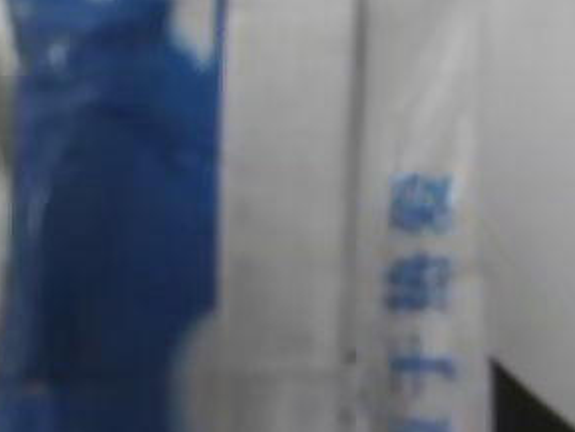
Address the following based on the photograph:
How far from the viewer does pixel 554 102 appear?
0.23 metres

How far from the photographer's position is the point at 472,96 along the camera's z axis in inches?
8.50

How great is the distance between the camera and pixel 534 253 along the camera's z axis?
9.02 inches

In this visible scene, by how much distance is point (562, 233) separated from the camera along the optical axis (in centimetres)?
22.8

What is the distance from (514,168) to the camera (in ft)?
0.75

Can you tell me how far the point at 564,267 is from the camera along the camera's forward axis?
0.23m

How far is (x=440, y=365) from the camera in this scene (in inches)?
3.68
